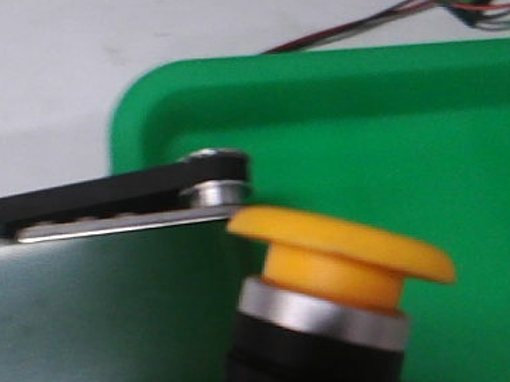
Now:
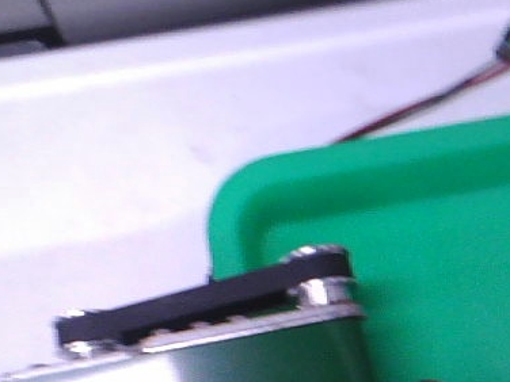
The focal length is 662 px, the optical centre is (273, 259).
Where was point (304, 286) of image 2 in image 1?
[199, 187]
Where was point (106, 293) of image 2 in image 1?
out of view
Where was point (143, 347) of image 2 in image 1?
[19, 237]
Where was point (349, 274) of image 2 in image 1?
[246, 178]
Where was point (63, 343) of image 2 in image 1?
out of view
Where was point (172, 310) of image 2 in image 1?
[60, 204]
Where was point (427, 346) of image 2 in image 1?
hidden
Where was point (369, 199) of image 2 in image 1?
[280, 117]
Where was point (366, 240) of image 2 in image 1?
[274, 158]
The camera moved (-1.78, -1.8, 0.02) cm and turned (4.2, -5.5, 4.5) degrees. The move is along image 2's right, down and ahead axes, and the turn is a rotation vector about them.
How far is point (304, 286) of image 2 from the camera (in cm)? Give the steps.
In image 1: (199, 187)
Lens distortion: small
Without the rotation = (199, 187) rotated by (-4.2, 5.5, -4.5) degrees = (260, 240)
Disparity in y = 240 - 286 = -46 px
Pixels from centre = 240 - 259 = -19 px
Depth = (focal length * move down - pixels from centre * move ahead) / disparity = (662 * (-1.8) - (-19) * 0.02) / (-46) = (-1191.6 - (-0.38)) / (-46) = -1191.22 / (-46) = 25.9 cm
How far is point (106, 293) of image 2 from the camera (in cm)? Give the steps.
In image 1: out of view, so can't triangulate
Depth by eye ≈ 32.7 cm
